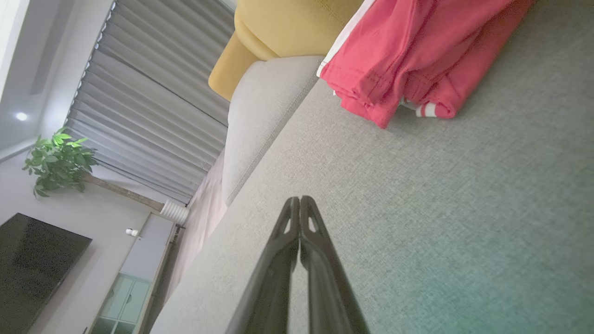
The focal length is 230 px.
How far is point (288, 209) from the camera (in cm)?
9.5
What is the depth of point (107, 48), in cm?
293.5
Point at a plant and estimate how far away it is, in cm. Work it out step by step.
Position in the image: (58, 159)
Edge pixels: (50, 138), (70, 188)
Size in the image = √((70 - 50)² + (188 - 138)²) = 54 px
Physical size ≈ 68.4 cm
Distance from the camera = focal length × physical size / size in the image = 230 × 68.4 / 54 = 291.3 cm
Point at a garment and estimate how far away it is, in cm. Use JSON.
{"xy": [417, 51], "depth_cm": 14.2}
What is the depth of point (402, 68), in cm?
14.9
